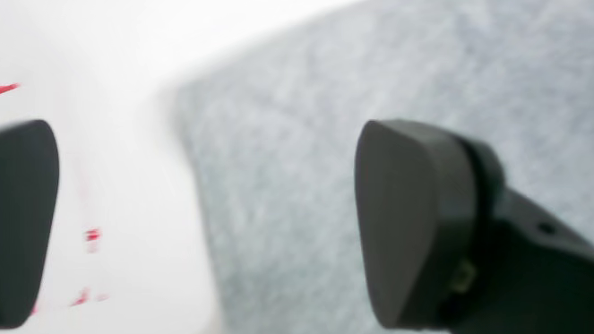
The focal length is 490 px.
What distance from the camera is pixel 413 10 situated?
0.322m

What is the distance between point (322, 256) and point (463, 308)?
211 mm

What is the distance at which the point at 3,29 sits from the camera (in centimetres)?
33.0

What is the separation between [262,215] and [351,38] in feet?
0.413

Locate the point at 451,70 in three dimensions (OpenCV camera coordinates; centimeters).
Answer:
(9.1, -5.8, 31.4)

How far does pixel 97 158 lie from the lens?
0.309 metres

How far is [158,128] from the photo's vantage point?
31.2cm

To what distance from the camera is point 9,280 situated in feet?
0.256

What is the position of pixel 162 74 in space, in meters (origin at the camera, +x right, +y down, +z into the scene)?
(-0.091, -0.062, 0.319)

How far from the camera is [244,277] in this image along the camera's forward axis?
0.293 metres

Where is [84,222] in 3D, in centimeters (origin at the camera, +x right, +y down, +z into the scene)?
(-13.9, 3.6, 30.1)

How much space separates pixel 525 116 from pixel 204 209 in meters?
0.197

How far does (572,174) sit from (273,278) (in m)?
0.178

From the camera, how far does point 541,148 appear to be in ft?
0.995

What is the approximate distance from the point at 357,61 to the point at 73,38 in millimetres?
197

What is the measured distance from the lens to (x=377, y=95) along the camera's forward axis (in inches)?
12.31

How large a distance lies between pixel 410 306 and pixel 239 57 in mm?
259

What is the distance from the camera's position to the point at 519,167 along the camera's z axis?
30.1cm
